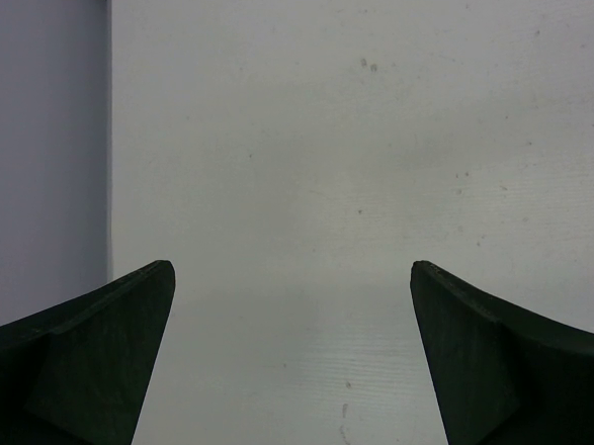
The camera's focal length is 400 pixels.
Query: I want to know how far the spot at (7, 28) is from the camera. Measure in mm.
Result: about 398mm
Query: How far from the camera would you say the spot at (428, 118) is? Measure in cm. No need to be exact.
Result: about 34cm
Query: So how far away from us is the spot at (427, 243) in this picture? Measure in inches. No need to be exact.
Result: about 13in
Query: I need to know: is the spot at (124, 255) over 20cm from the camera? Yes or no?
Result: yes
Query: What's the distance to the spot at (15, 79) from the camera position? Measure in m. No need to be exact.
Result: about 0.40m
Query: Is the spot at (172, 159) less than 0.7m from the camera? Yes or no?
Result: yes
